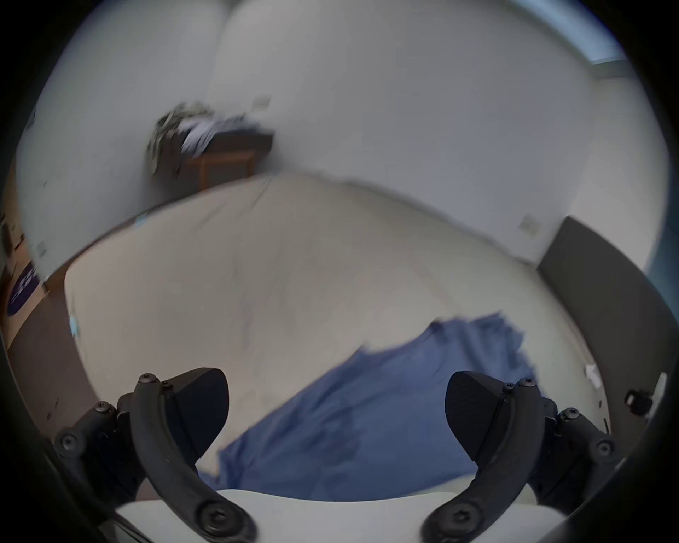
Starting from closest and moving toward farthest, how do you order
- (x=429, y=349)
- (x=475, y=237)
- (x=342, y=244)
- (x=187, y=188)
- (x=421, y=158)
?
(x=429, y=349), (x=342, y=244), (x=421, y=158), (x=475, y=237), (x=187, y=188)

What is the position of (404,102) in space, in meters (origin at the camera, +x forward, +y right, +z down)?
(0.900, 0.392, -1.041)

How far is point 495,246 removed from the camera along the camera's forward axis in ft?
3.802

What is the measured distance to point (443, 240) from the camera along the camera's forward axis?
0.886m

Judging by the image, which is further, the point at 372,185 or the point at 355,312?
the point at 372,185

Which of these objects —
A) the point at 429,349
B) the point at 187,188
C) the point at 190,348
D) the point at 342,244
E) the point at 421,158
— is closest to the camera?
the point at 190,348

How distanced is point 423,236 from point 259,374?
83.9cm

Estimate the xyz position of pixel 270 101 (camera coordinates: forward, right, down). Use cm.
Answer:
(109.8, -52.6, -130.0)

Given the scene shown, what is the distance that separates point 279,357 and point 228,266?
0.839ft

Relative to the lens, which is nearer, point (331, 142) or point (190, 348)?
point (190, 348)

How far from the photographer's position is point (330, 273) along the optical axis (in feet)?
1.613

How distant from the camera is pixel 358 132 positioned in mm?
1097

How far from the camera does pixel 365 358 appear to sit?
32.4 cm

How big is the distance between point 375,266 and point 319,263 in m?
0.159

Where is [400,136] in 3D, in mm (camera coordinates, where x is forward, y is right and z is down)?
(1032, 374, -848)

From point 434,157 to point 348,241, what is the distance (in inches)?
36.28

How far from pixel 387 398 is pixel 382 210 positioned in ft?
2.964

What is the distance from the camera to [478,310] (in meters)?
0.511

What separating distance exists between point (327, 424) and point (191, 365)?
222 millimetres

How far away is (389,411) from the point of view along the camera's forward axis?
0.255 metres

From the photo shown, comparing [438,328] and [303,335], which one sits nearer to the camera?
[303,335]

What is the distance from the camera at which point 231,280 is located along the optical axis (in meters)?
0.394

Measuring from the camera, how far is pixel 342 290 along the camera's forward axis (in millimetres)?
452
